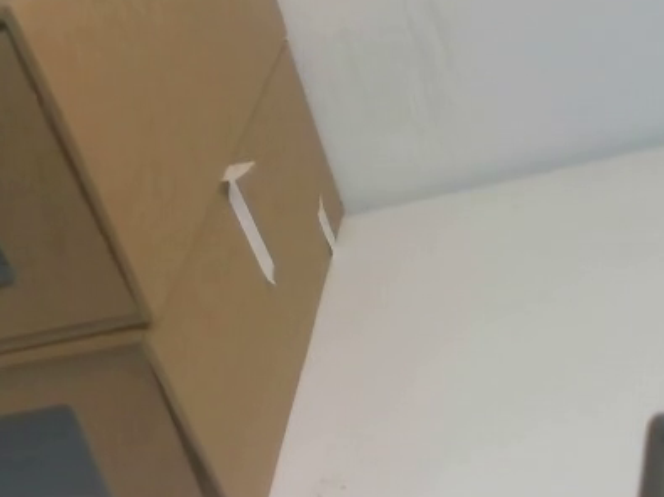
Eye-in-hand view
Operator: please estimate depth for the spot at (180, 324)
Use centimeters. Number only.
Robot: 46.5
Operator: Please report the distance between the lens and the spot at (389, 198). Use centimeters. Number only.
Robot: 80.4
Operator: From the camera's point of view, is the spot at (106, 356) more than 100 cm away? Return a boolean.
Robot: false
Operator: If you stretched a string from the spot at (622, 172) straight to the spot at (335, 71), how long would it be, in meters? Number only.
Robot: 0.219
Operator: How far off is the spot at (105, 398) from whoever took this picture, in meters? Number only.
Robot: 0.460
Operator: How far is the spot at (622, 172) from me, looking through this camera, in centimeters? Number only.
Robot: 73.3
